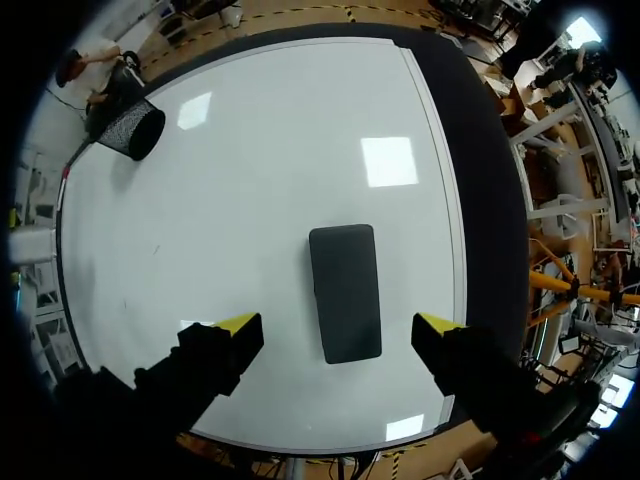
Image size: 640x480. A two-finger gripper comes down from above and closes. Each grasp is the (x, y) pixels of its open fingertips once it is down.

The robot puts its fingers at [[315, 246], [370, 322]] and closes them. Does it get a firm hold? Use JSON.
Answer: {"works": false, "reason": "too_narrow"}

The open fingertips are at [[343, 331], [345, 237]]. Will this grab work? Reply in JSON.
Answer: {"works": false, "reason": "too_narrow"}

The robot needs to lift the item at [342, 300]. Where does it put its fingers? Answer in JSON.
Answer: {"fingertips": [[304, 294], [383, 286]]}

